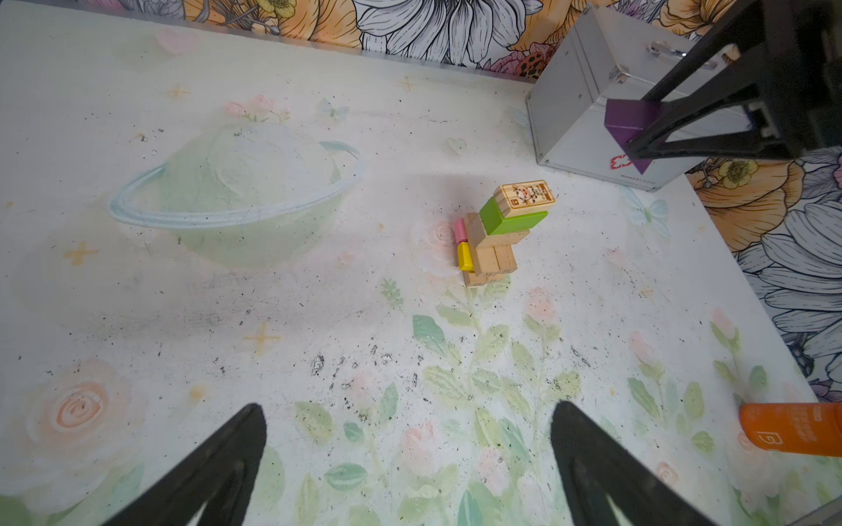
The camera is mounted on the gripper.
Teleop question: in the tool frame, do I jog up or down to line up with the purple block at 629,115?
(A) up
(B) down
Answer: A
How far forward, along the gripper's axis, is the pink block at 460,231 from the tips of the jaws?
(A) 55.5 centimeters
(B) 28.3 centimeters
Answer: B
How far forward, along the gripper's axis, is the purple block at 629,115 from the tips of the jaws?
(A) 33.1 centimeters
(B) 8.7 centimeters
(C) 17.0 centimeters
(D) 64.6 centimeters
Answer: C
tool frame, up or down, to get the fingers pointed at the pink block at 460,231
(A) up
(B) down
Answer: B
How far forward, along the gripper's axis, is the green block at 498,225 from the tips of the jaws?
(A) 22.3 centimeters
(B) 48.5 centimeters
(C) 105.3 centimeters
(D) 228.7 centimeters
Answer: A
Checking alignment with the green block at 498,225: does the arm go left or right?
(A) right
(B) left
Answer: A
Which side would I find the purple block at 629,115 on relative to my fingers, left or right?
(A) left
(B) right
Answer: B
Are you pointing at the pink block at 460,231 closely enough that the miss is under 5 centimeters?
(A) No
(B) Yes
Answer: A
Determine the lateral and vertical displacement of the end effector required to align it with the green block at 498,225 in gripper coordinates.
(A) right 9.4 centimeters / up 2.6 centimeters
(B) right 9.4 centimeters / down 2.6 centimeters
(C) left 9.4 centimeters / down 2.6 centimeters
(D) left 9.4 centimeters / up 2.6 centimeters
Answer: B
